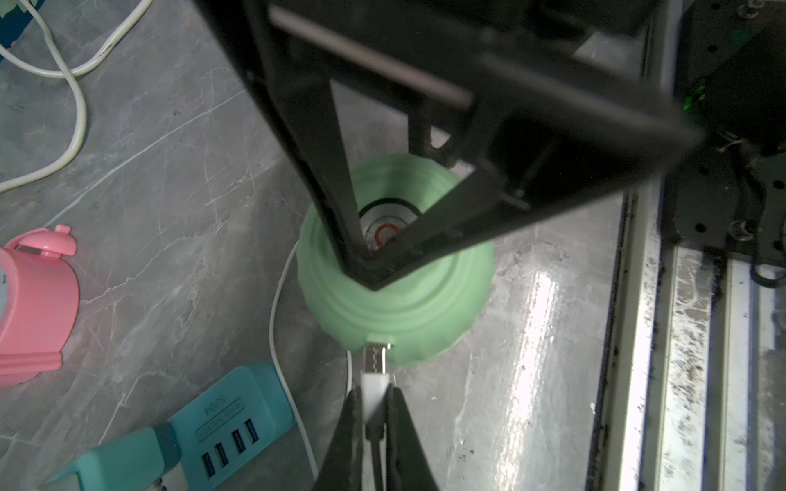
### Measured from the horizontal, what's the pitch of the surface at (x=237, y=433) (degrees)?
12°

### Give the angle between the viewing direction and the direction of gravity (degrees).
17°

